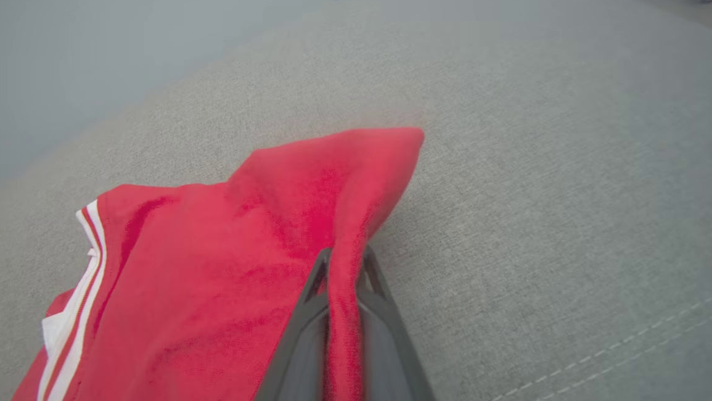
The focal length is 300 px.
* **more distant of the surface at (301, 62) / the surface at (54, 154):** the surface at (54, 154)
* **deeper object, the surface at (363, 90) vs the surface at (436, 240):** the surface at (363, 90)
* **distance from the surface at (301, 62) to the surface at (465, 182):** 203 mm
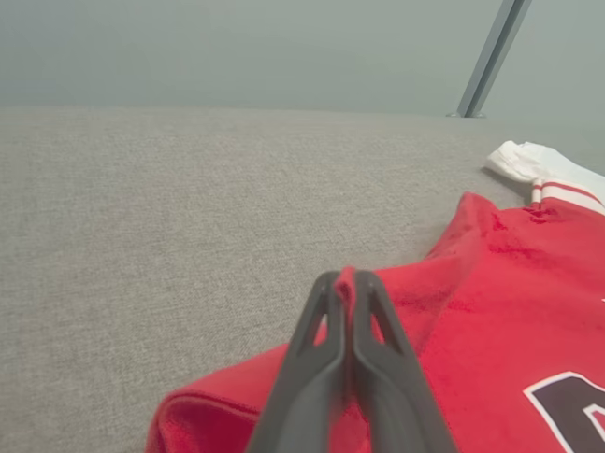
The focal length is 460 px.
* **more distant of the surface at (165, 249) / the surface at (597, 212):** the surface at (597, 212)
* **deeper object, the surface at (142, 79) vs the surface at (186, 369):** the surface at (142, 79)
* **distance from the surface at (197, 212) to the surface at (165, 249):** 31 mm
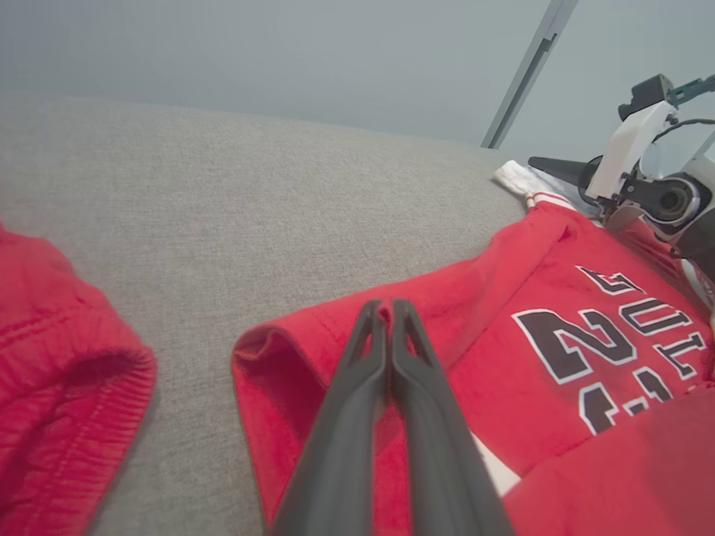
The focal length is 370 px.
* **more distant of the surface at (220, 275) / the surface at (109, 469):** the surface at (220, 275)
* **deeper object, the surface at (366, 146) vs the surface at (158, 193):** the surface at (366, 146)
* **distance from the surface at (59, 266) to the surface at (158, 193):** 92 mm
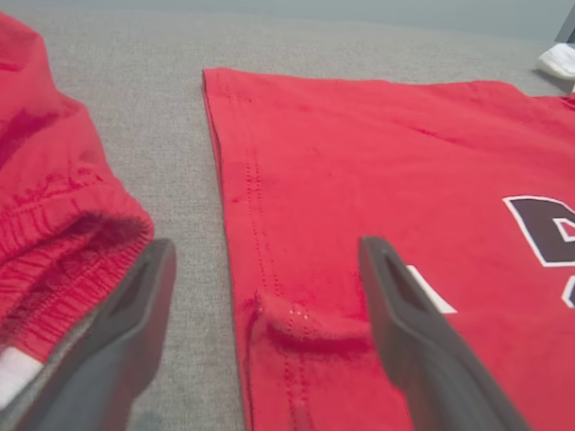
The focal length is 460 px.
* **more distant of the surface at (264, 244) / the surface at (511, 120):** the surface at (511, 120)
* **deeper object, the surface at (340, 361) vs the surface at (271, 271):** the surface at (271, 271)
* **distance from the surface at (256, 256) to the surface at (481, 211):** 117 mm
